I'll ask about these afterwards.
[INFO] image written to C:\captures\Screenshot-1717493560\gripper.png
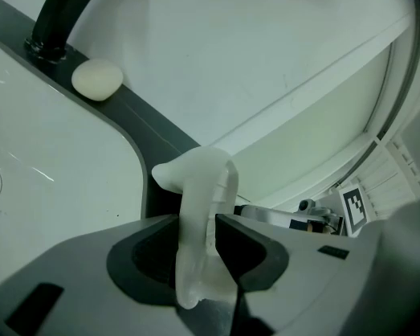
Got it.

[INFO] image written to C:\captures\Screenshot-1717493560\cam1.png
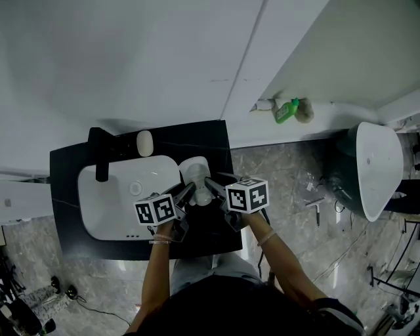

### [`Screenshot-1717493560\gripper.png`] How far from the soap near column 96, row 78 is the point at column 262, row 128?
around 0.371 m

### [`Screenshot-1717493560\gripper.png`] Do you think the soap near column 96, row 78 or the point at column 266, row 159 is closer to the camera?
the soap near column 96, row 78

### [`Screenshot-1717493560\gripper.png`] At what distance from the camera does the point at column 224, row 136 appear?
around 0.315 m

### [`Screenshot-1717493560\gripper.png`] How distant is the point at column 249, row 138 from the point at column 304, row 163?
around 1.164 m

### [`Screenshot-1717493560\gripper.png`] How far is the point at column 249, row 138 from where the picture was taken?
around 0.344 m

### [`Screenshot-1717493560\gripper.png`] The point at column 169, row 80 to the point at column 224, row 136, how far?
around 0.191 m

